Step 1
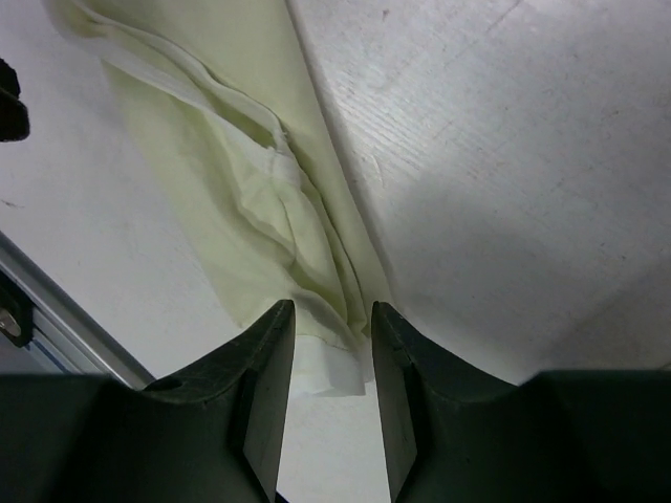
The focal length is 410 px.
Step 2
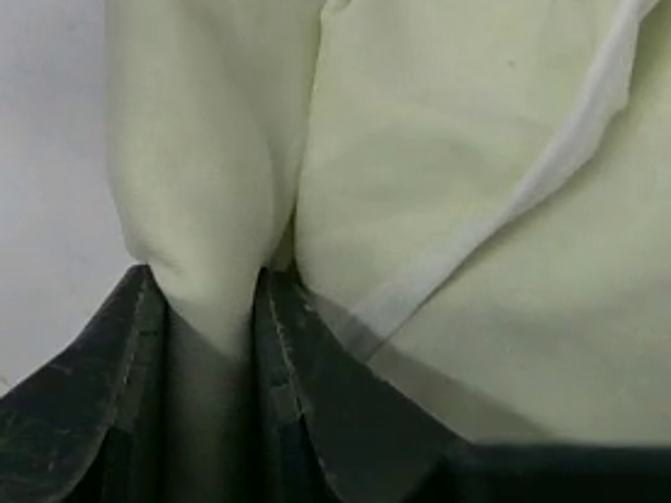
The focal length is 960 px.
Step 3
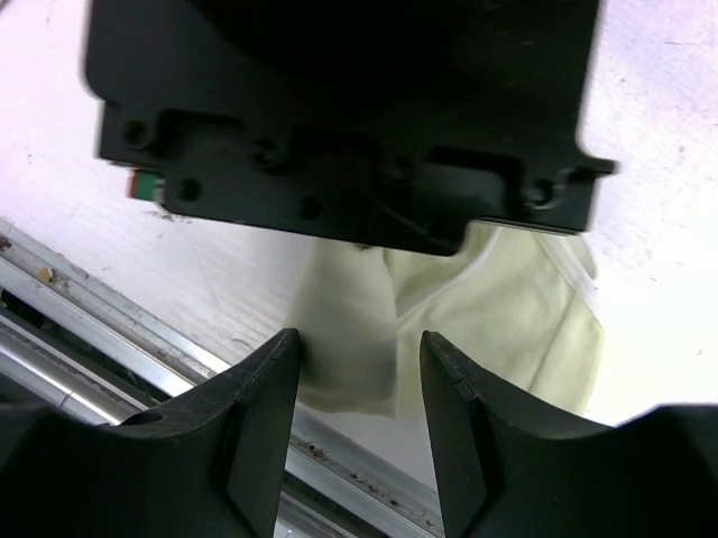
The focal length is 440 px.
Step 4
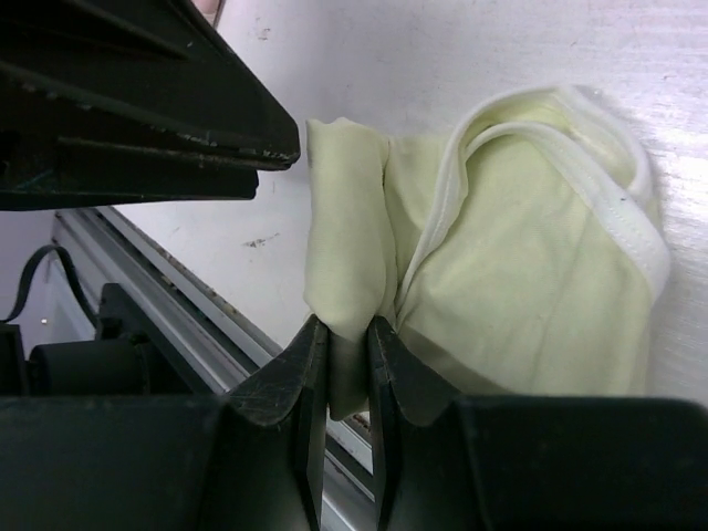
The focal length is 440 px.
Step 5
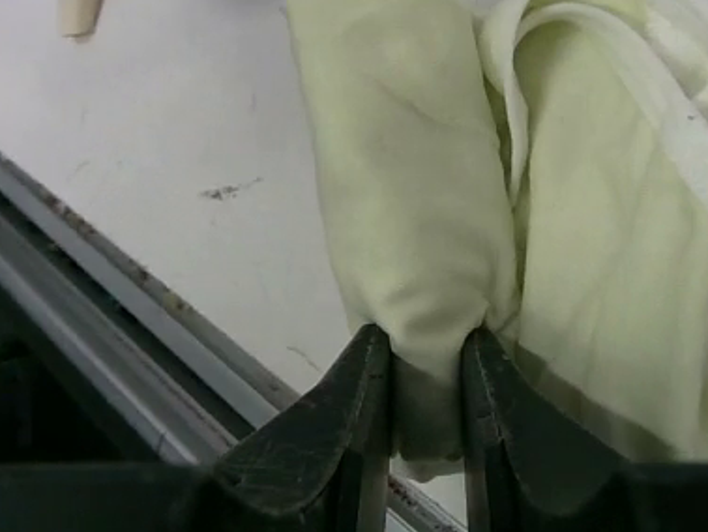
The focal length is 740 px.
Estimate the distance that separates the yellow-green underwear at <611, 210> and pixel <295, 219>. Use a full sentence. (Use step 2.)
Between the yellow-green underwear at <611, 210> and pixel <295, 219>, the distance is 4.6 centimeters.
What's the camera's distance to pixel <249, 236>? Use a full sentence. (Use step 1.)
The camera sees pixel <249, 236> at a depth of 16.4 centimeters.
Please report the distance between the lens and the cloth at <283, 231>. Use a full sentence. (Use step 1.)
From where the picture was taken, the cloth at <283, 231> is about 15.9 centimeters away.
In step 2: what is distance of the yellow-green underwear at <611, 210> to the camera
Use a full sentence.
The range from the camera to the yellow-green underwear at <611, 210> is 12.1 centimeters.
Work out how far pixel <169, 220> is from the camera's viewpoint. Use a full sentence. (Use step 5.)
The depth of pixel <169, 220> is 24.8 centimeters.
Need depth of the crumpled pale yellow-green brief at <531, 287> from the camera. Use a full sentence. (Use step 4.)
From the lens, the crumpled pale yellow-green brief at <531, 287> is about 12.1 centimeters away.
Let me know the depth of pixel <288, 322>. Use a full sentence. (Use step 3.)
Looking through the camera, pixel <288, 322> is about 14.9 centimeters away.
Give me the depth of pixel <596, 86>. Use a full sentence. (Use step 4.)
The distance between the lens and pixel <596, 86> is 11.3 centimeters.
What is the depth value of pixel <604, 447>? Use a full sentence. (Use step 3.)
Pixel <604, 447> appears at a camera distance of 4.1 centimeters.
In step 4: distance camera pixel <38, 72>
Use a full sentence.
The depth of pixel <38, 72> is 8.6 centimeters.
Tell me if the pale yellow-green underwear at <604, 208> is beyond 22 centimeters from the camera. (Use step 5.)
No.
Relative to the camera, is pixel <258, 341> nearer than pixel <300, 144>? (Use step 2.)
Yes.
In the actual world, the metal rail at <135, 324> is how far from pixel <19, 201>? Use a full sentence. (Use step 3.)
The straight-line distance between the metal rail at <135, 324> and pixel <19, 201> is 6.7 centimeters.
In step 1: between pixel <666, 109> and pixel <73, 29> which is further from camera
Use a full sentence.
Checking pixel <666, 109> against pixel <73, 29>, the farther from the camera turns out to be pixel <73, 29>.
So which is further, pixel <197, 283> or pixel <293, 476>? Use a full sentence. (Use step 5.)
In terms of distance to the camera, between pixel <197, 283> and pixel <293, 476> the larger belongs to pixel <197, 283>.
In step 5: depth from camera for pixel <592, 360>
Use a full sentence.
Pixel <592, 360> lies at roughly 12.5 centimeters from the camera.
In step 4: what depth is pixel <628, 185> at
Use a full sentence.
The camera's distance to pixel <628, 185> comes out to 10.7 centimeters.
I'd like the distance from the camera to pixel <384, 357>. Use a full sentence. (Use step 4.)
Pixel <384, 357> sits 10.2 centimeters from the camera.
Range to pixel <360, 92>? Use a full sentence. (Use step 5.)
The camera sees pixel <360, 92> at a depth of 13.5 centimeters.
